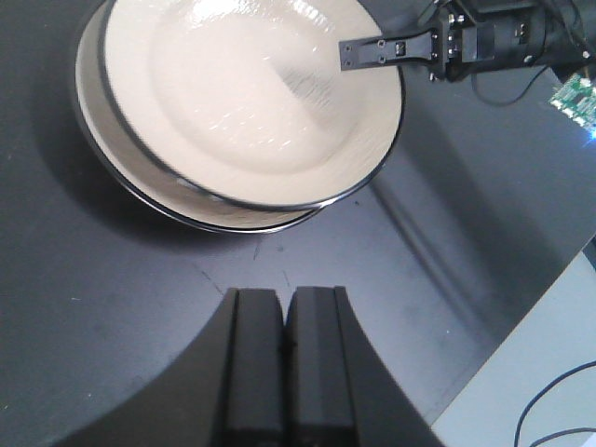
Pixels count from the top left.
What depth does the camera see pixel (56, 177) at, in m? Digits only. 0.322
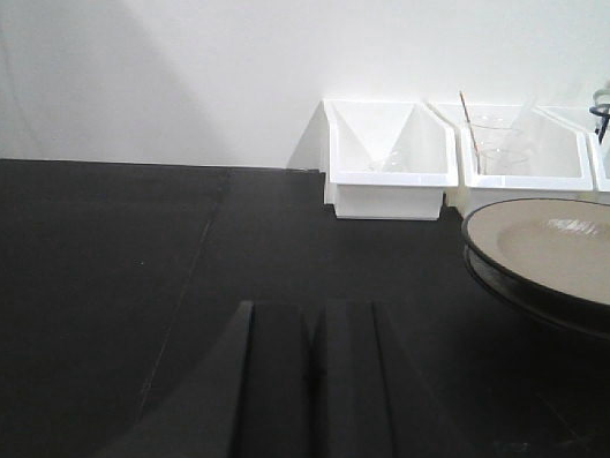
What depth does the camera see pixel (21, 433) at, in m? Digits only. 0.367
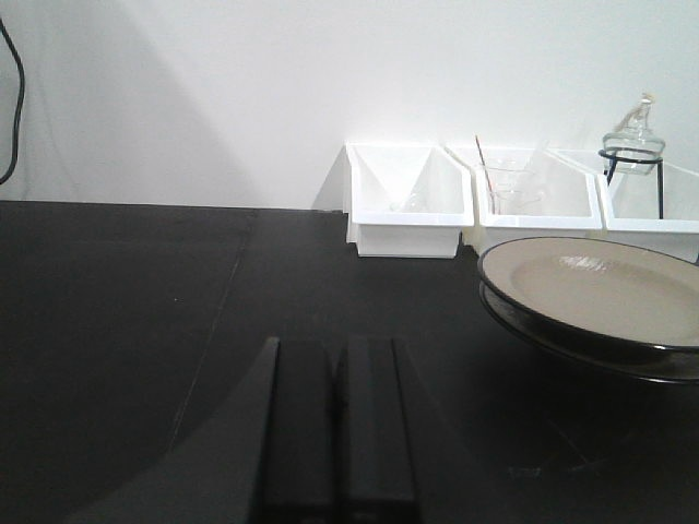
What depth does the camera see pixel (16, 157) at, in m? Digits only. 0.814
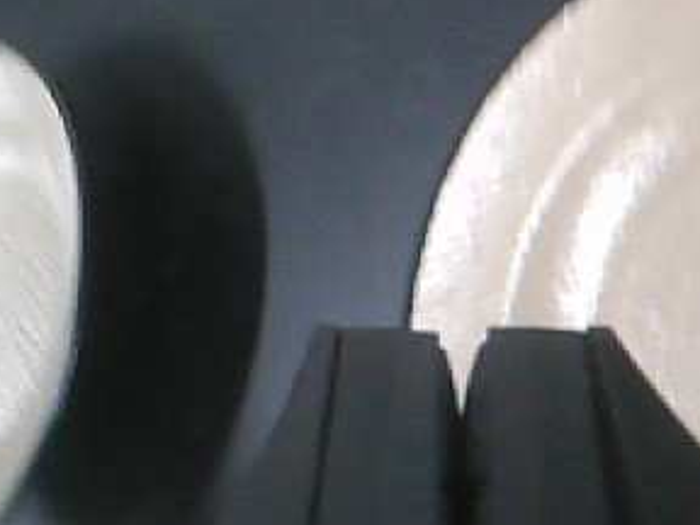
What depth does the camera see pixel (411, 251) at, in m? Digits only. 0.410
